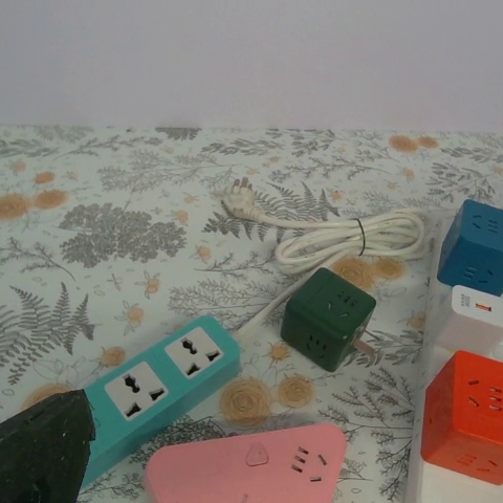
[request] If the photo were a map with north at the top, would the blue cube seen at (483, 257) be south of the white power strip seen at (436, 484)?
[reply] no
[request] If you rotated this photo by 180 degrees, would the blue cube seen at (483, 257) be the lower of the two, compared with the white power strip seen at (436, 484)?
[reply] yes
